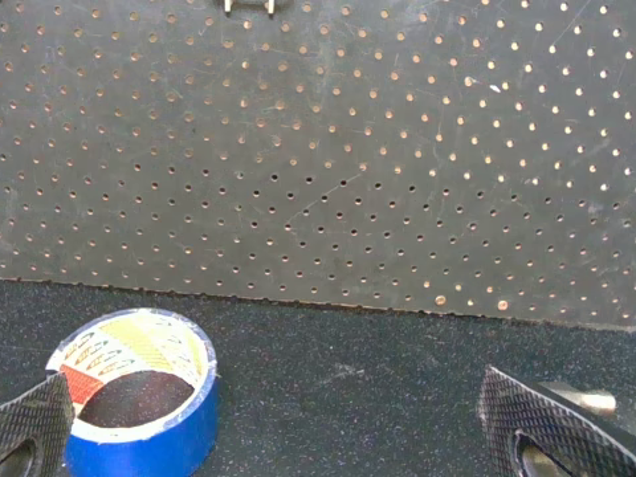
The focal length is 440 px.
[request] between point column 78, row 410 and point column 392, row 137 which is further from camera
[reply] point column 392, row 137
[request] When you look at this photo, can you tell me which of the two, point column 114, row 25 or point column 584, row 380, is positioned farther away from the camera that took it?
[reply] point column 584, row 380
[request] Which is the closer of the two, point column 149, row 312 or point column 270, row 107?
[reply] point column 149, row 312
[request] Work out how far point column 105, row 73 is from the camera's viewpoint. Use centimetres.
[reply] 28.7
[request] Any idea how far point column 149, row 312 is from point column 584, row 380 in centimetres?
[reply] 30.5
